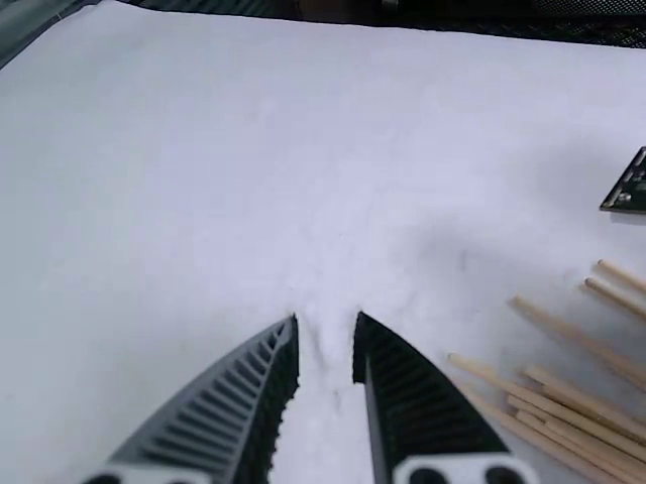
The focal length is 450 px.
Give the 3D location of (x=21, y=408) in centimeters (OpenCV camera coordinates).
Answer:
(-15.2, 8.4, 23.0)

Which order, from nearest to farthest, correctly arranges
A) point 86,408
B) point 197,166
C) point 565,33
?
1. point 86,408
2. point 197,166
3. point 565,33

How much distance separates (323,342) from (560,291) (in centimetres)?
12.9

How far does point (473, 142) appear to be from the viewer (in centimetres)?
32.5

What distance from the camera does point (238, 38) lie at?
0.456 metres

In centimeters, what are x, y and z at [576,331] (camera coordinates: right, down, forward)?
(12.7, 4.4, 22.9)

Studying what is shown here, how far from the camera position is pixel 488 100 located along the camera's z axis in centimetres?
35.5

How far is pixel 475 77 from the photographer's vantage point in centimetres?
37.6

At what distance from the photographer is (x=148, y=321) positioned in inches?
10.06

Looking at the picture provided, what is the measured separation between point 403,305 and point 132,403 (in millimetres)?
147

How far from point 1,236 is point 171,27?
0.946 ft

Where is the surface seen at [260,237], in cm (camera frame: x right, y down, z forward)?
(-3.9, -0.4, 28.7)

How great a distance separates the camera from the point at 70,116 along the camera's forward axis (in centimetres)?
39.0

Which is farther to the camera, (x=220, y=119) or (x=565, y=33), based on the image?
(x=565, y=33)

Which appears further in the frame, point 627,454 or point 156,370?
point 156,370

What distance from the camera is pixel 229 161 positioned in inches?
13.20

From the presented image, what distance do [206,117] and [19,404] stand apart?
0.241 meters

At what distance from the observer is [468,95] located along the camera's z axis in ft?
1.188

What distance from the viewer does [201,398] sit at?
0.095 meters

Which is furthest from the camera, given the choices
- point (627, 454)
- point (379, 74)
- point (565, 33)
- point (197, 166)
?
point (565, 33)

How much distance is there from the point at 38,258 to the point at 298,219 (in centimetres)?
16.7

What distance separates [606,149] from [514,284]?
13.6 centimetres

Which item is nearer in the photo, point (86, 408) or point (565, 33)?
point (86, 408)
